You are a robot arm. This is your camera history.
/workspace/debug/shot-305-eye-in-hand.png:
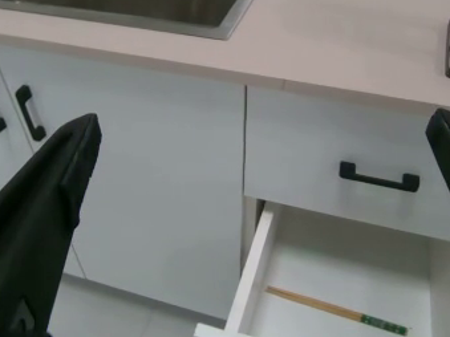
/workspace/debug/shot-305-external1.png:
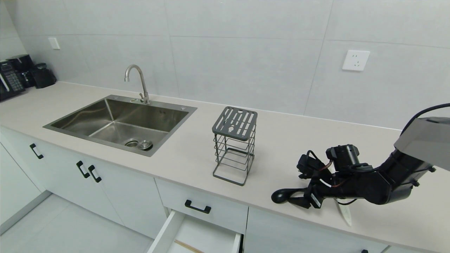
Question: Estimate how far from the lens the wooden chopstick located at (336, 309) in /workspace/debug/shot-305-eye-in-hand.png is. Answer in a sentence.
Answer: Seen from the camera, the wooden chopstick located at (336, 309) in /workspace/debug/shot-305-eye-in-hand.png lies at a depth of 74.4 centimeters.

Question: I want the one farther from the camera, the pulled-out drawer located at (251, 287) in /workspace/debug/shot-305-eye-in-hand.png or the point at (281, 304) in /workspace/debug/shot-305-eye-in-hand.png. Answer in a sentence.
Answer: Given the pulled-out drawer located at (251, 287) in /workspace/debug/shot-305-eye-in-hand.png and the point at (281, 304) in /workspace/debug/shot-305-eye-in-hand.png, the farther one from the lens is the point at (281, 304) in /workspace/debug/shot-305-eye-in-hand.png.

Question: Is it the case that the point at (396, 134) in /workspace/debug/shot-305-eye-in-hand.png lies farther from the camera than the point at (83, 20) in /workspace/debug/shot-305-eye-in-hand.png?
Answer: no

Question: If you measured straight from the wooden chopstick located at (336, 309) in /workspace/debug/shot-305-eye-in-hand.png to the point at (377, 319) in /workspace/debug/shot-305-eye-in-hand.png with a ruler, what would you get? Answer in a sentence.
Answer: The straight-line distance between the wooden chopstick located at (336, 309) in /workspace/debug/shot-305-eye-in-hand.png and the point at (377, 319) in /workspace/debug/shot-305-eye-in-hand.png is 6.9 centimeters.

